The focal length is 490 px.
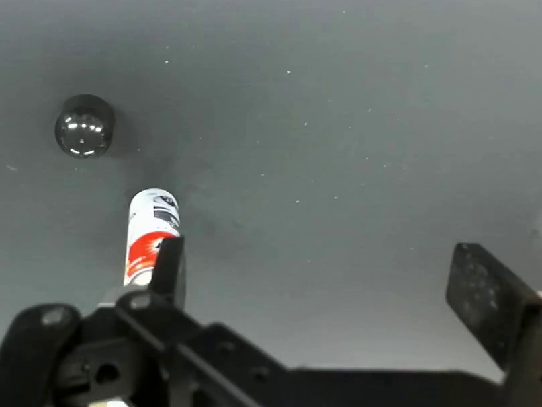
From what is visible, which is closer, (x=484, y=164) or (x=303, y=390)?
(x=303, y=390)

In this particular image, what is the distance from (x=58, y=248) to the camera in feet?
1.77

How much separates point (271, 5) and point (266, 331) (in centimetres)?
41.7

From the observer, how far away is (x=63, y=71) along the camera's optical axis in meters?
0.45

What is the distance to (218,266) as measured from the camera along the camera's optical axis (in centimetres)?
59.8

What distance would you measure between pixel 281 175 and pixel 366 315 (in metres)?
0.26

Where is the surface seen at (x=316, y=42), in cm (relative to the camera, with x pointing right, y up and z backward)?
(4.3, 15.7, -48.6)

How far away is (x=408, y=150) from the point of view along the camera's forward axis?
1.873ft

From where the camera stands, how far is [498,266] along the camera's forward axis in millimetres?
143

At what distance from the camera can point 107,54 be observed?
447 millimetres

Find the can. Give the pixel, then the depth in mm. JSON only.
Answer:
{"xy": [150, 227], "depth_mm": 456}

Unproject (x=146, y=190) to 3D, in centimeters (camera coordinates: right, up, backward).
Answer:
(-13.5, 1.4, -52.3)

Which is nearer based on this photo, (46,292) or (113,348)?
(113,348)

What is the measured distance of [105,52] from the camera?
0.45 m

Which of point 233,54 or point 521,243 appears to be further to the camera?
point 521,243

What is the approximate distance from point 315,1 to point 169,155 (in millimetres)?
207

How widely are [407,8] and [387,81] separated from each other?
0.07 metres

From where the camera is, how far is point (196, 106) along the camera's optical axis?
19.34 inches
